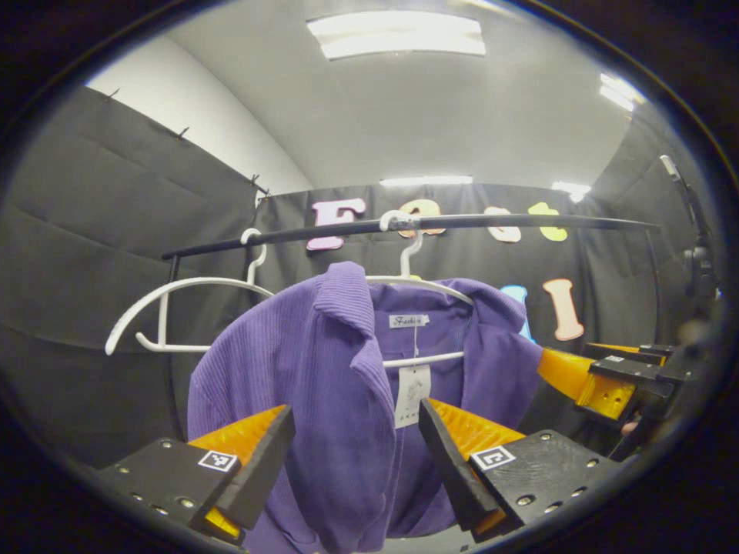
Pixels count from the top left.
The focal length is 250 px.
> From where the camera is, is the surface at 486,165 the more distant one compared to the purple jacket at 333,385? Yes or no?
yes
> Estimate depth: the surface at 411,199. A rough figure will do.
The estimated depth of the surface at 411,199 from the camera is 1.23 m.
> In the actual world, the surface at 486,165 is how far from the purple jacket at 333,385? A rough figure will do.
The estimated distance from the purple jacket at 333,385 to the surface at 486,165 is 3.00 m.
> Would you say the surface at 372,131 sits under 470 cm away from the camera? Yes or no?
yes
